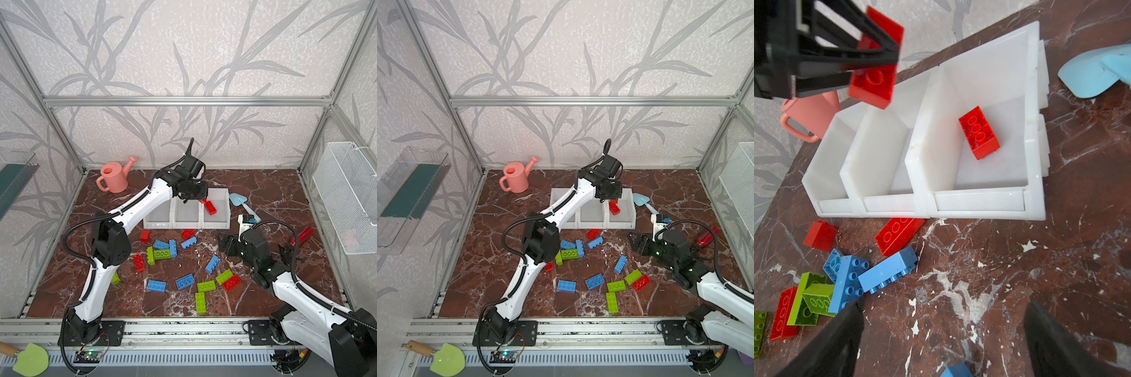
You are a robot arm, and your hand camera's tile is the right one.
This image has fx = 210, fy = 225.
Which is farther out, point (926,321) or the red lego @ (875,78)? Point (926,321), it's more distant.
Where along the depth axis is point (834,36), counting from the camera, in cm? Roughly 17.7cm from the viewpoint.
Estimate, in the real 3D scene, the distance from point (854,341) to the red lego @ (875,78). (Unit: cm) Somewhere around 16.4cm.
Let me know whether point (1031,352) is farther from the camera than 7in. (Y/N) N
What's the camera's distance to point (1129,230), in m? Approximately 0.170m.
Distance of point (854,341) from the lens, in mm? About 85mm.
